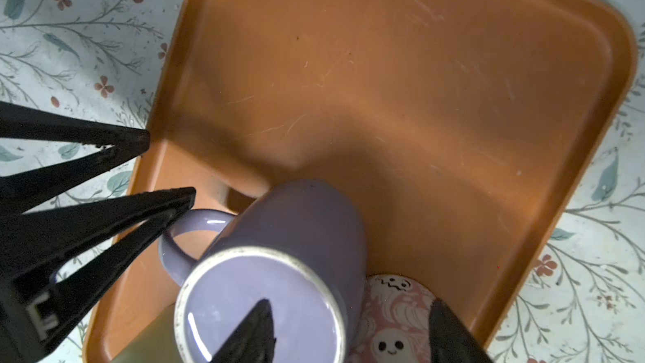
### How far away does the pink mug located at (391, 342) sit from the point where this was shot? Round it.
0.13 m

### Would the tool's pointing direction hit within 0.03 m of the pink mug located at (391, 342)? Return a boolean.
False

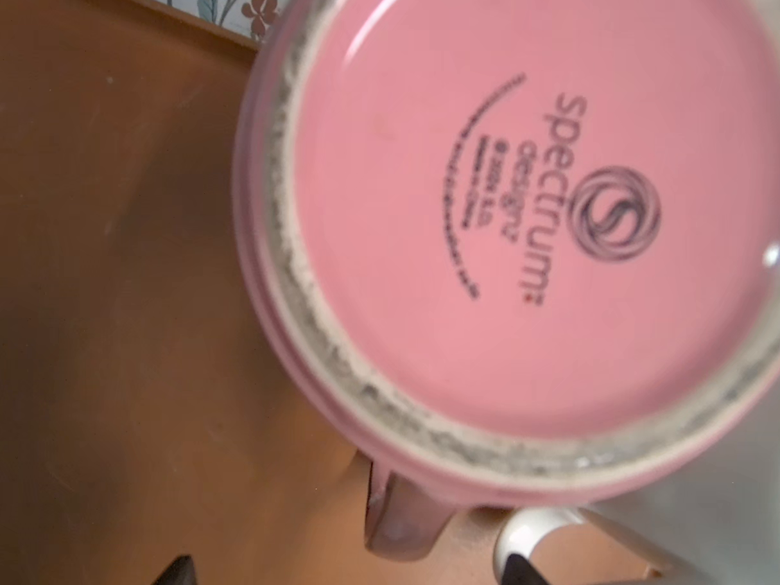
### How far away does the pink mug located at (532, 214) sit from the point where this was shot? Round it.
0.06 m

